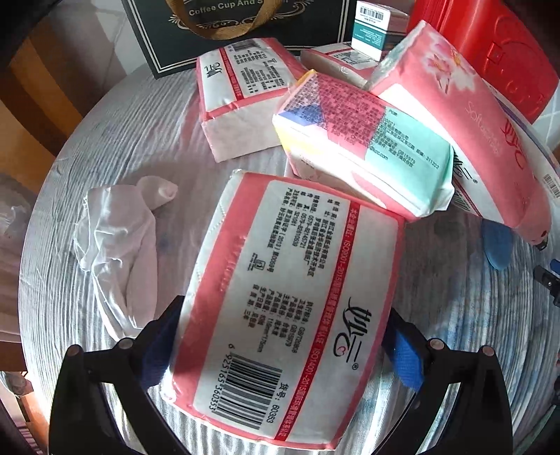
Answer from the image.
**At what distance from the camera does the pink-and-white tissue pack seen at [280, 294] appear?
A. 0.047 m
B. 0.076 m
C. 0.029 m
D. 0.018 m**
B.

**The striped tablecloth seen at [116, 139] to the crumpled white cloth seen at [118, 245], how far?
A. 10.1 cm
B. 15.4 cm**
B.

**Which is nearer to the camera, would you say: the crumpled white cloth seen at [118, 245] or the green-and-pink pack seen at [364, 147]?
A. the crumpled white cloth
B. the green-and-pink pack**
B.

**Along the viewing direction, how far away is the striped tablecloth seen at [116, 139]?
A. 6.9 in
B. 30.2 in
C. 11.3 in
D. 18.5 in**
A.

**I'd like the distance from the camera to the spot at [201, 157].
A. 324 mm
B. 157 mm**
B.

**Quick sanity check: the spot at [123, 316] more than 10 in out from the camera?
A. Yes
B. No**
B.

